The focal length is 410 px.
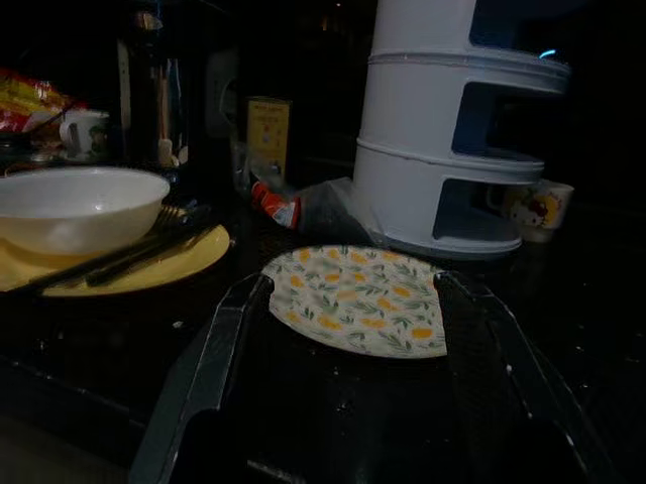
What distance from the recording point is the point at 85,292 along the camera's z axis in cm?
29.0

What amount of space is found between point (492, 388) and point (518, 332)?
12mm

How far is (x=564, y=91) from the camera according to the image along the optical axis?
463 mm

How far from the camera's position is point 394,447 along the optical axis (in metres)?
0.211

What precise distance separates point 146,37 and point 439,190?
378 mm

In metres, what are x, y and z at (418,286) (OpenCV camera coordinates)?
(0.088, 0.048, 0.390)

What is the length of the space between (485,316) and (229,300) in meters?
0.053

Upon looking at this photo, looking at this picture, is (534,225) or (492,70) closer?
(492,70)

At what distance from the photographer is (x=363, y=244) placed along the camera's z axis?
0.465 metres

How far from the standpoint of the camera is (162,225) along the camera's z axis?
1.423 feet

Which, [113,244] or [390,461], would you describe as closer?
[390,461]

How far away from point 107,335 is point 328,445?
166 millimetres

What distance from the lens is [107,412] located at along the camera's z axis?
0.726ft

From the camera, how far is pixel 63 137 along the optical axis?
67.7 cm

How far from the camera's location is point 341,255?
43.6 cm

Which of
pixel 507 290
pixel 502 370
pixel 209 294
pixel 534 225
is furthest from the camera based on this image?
pixel 534 225

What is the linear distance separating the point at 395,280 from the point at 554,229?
31.3cm

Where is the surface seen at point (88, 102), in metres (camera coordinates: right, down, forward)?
(-0.476, -0.269, 0.823)

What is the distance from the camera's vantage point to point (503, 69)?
42.2cm

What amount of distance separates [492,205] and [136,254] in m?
0.507

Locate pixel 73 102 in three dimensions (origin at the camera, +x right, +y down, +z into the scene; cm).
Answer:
(-44.8, -23.8, 72.7)

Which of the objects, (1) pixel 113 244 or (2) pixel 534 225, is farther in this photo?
(2) pixel 534 225

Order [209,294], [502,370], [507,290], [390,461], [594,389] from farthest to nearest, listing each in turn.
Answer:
[507,290], [209,294], [594,389], [390,461], [502,370]
